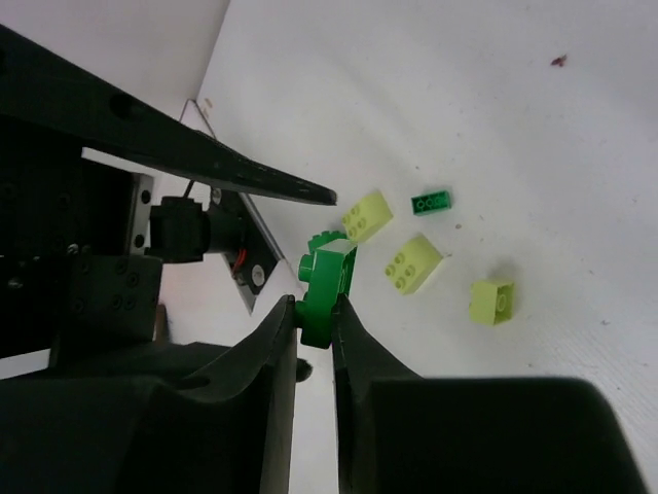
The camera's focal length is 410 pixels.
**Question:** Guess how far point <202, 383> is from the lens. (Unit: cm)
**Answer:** 7.2

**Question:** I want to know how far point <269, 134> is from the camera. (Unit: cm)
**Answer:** 56.0

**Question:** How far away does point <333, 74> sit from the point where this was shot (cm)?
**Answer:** 46.0

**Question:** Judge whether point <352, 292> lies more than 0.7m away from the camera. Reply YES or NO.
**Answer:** NO

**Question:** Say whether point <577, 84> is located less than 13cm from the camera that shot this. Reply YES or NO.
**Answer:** NO

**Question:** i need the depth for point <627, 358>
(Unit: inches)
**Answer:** 10.4

